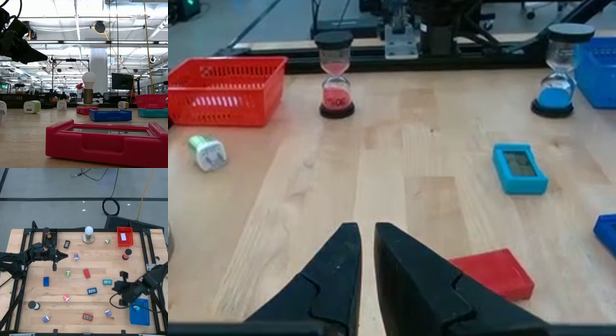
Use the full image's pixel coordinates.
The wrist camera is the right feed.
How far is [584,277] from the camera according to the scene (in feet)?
1.017

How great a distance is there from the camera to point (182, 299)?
275 millimetres

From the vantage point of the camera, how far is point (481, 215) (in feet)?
1.193

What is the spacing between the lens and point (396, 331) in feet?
0.277

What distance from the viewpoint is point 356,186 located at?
1.293 feet

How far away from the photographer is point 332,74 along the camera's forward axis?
1.634ft

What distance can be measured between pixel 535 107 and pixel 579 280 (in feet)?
0.871

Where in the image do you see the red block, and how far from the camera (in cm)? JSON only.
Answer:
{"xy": [491, 273], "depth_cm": 28.9}

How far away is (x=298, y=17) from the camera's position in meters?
3.592

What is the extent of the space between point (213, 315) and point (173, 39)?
3962 millimetres

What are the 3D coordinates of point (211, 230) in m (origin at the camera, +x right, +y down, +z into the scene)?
(-0.159, 0.055, 0.337)

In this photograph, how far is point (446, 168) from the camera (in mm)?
423

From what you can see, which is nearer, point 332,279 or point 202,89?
point 332,279

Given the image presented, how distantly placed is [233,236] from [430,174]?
0.199 m

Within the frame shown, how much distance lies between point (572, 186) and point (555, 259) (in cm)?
10.1

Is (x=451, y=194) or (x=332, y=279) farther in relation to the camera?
(x=451, y=194)

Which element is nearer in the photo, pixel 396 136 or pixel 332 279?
pixel 332 279

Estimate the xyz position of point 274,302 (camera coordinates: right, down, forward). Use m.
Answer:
(-0.019, 0.021, 0.062)
